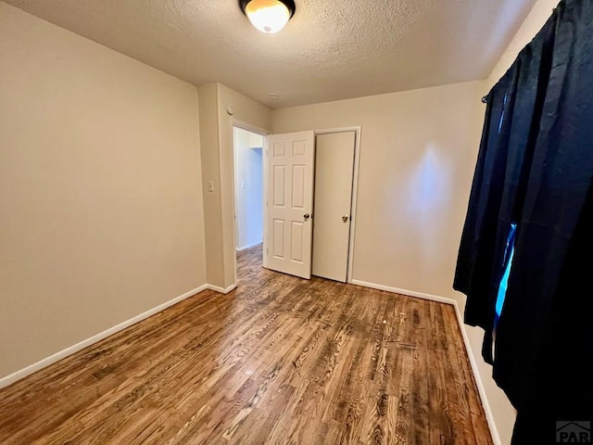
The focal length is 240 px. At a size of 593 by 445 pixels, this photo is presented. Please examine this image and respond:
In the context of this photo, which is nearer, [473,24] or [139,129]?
[473,24]

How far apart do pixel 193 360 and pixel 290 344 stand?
777 mm

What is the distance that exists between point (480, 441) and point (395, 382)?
19.5 inches

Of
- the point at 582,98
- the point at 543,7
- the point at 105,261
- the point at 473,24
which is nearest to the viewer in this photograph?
the point at 582,98

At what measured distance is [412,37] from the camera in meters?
1.71

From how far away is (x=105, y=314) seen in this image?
209cm

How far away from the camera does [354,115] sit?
3004 mm

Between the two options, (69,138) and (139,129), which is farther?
(139,129)

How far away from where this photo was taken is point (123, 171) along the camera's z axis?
6.99 ft

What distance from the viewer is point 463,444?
1.29 metres

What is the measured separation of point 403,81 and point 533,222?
2.21m

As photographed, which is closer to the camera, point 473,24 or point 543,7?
point 543,7

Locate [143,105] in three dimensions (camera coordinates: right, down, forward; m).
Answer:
(-1.42, -1.08, 2.22)

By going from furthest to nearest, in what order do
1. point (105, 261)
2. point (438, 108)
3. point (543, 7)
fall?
point (438, 108)
point (105, 261)
point (543, 7)

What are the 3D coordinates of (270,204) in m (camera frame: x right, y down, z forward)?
(-0.40, -0.28, 3.68)

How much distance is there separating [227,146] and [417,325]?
2759 millimetres

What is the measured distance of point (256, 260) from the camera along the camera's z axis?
427cm

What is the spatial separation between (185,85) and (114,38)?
795mm

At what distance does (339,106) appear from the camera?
3078 mm

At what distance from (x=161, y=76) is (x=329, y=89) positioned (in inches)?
67.8

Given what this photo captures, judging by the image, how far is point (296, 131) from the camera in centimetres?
344

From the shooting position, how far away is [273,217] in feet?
12.0

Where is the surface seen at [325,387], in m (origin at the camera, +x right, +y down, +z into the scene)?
(0.20, 1.12, 1.64)
